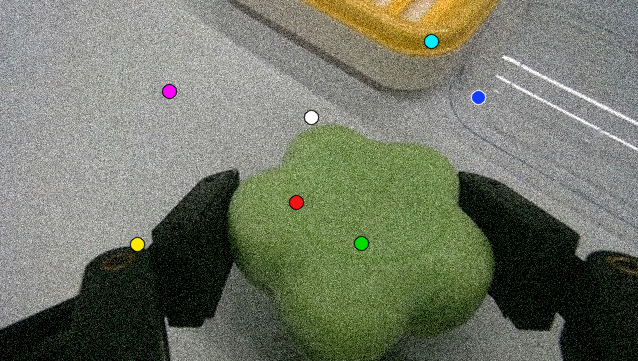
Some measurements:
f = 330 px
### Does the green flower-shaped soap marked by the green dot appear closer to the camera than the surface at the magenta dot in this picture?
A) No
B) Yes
B) Yes

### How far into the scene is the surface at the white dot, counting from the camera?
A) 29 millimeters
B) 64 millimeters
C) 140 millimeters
C) 140 millimeters

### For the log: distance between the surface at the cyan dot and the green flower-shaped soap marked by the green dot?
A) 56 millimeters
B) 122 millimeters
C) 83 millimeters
C) 83 millimeters

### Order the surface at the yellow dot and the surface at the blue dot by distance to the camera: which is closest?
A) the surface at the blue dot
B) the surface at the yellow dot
B) the surface at the yellow dot

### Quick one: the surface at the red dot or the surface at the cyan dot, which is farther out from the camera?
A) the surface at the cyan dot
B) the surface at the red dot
A) the surface at the cyan dot

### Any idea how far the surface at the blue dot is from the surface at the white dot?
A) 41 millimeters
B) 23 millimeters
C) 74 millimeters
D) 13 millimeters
C) 74 millimeters

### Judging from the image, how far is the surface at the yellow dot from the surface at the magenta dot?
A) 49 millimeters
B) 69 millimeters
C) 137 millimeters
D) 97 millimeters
B) 69 millimeters

